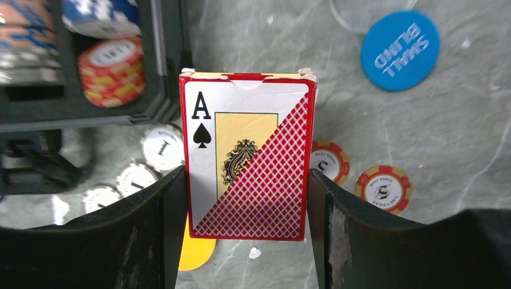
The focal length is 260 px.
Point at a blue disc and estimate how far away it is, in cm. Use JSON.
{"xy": [401, 41], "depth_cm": 16.9}
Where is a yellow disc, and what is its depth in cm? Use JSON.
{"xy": [197, 249], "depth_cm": 21.0}
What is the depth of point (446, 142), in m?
0.18
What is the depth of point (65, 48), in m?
0.15
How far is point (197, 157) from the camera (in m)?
0.13
